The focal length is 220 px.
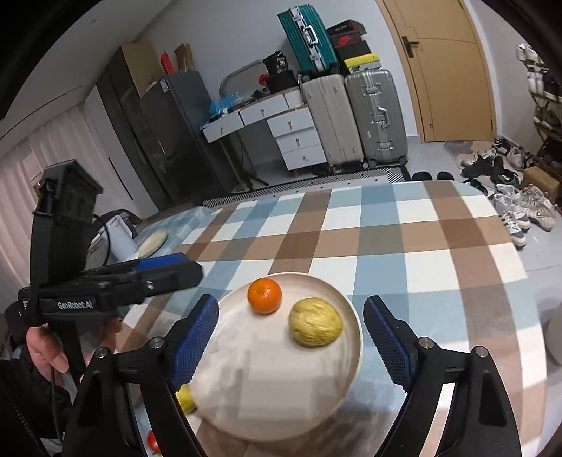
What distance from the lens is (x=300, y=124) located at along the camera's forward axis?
1738mm

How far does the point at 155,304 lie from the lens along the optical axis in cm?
41.3

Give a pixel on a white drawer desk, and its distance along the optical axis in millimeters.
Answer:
[281,123], 1774 millimeters

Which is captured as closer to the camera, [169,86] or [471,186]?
[471,186]

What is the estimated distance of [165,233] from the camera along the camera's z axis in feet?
3.366

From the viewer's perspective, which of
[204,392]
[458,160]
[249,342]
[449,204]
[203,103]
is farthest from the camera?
[203,103]

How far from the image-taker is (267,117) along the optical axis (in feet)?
5.761

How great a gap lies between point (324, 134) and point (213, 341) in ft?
6.239

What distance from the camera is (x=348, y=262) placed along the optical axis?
327mm

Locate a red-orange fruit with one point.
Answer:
(152, 442)

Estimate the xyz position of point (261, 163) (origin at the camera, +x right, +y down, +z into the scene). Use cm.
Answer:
(-37.0, -99.0, 253.8)

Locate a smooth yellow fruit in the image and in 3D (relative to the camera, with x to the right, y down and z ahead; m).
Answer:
[186, 399], at (-0.128, 0.190, 0.190)

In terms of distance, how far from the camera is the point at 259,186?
2336 mm

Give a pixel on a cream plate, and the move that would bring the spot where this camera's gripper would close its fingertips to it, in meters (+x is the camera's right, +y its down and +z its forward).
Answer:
(267, 394), offset (-0.028, 0.136, 0.075)

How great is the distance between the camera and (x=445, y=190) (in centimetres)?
37.6

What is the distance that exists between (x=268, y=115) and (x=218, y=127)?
0.570 meters

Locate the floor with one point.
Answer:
[541,248]

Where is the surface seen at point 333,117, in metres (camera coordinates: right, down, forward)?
(0.367, -1.094, 1.612)

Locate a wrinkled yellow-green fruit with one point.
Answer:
(315,328)

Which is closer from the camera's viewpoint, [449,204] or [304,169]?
[449,204]

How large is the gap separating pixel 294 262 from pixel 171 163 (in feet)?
9.040

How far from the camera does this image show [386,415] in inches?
5.73

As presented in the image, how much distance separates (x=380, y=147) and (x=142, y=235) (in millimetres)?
2067
